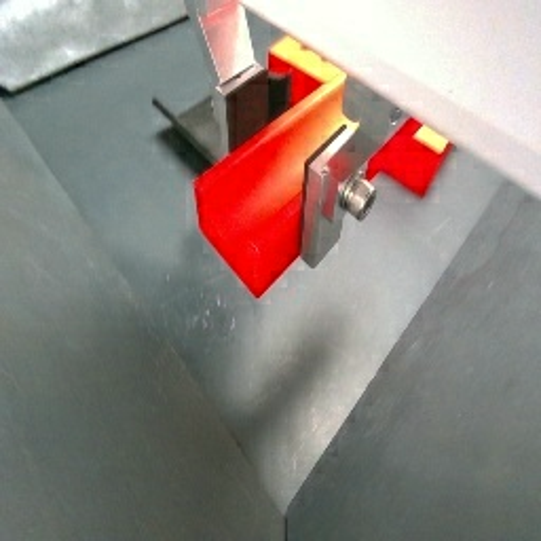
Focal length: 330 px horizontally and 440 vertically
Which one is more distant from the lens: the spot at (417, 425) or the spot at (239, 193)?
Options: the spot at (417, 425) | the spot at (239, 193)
the spot at (417, 425)
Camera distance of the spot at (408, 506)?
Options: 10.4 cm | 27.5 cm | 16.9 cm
16.9 cm
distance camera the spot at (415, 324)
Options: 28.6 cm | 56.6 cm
28.6 cm
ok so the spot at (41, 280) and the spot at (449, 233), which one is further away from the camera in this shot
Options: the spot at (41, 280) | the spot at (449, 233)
the spot at (449, 233)
